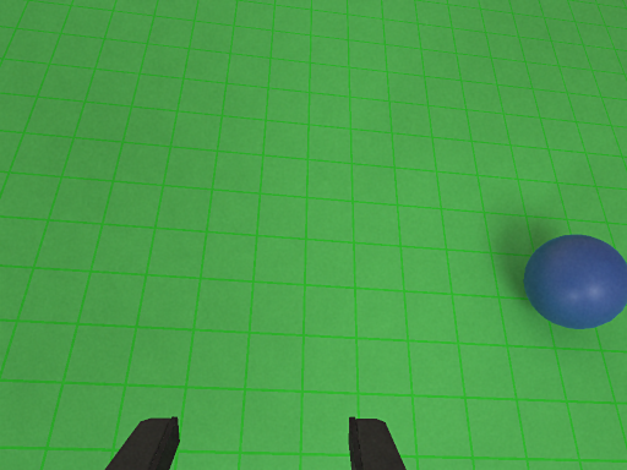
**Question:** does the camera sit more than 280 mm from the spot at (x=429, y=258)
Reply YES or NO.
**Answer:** NO.

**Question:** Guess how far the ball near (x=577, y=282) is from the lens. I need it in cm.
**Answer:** 18.3

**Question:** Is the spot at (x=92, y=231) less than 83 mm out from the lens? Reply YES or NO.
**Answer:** NO.

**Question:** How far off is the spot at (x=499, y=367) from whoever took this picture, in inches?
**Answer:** 7.8

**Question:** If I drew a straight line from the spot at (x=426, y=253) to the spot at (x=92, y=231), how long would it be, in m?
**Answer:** 0.148

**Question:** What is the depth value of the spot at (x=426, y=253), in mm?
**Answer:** 220

